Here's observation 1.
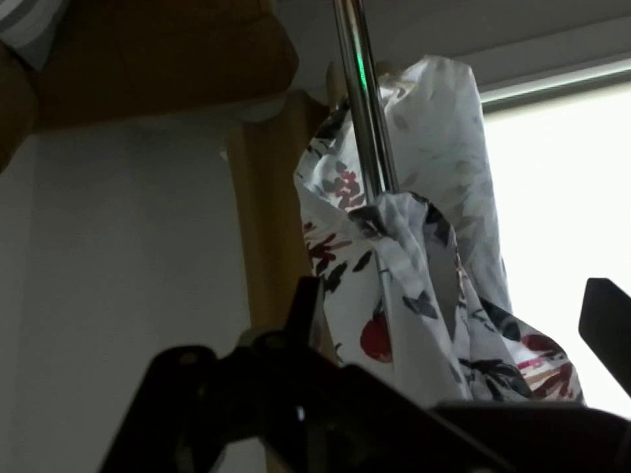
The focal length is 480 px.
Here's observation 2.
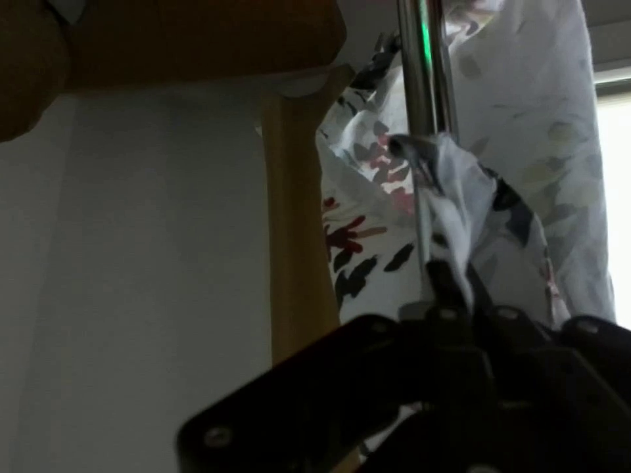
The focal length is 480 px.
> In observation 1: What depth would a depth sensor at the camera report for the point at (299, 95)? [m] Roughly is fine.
Around 1.3 m
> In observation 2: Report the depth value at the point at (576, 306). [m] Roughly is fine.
Around 0.2 m
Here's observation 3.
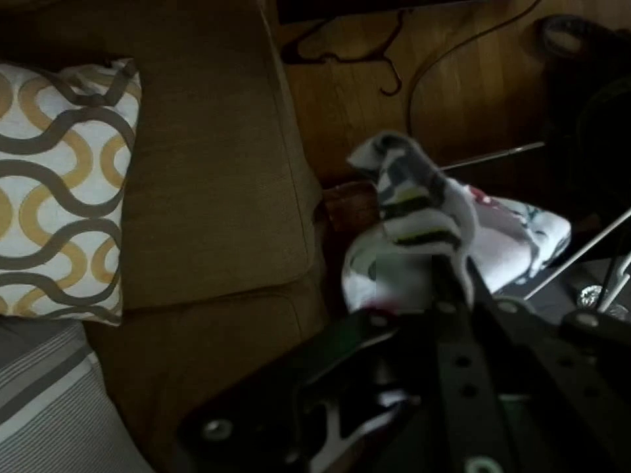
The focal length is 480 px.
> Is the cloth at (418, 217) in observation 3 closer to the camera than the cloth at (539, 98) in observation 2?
Yes
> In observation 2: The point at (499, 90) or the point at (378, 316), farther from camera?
The point at (499, 90)
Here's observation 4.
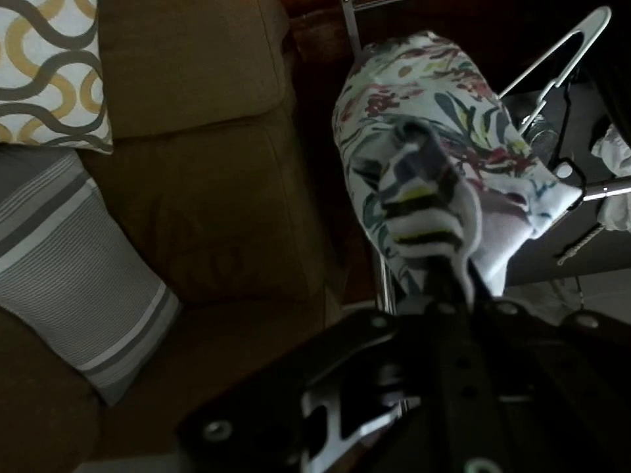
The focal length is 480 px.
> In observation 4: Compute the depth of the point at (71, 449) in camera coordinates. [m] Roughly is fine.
Around 1.2 m
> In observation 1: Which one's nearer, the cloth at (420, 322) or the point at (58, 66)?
The cloth at (420, 322)
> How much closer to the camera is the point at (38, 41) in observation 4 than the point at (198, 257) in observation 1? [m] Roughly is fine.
0.7 m
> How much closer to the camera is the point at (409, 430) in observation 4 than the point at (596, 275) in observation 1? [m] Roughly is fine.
1.1 m
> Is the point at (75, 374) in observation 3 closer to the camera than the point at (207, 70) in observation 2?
Yes
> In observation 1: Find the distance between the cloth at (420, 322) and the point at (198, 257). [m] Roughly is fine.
Around 1.3 m
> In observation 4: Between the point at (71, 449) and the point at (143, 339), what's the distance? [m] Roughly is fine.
Around 0.3 m
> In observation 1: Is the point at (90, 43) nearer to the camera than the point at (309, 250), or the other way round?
The point at (309, 250)
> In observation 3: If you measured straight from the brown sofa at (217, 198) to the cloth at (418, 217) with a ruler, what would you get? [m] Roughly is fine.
Around 0.7 m
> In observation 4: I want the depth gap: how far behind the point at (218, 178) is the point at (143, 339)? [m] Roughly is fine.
Around 0.2 m
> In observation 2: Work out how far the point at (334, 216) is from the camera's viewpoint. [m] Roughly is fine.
Around 0.3 m
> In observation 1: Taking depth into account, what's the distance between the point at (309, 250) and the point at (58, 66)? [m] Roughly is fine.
Around 1.1 m
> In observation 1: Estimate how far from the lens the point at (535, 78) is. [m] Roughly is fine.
Around 1.3 m
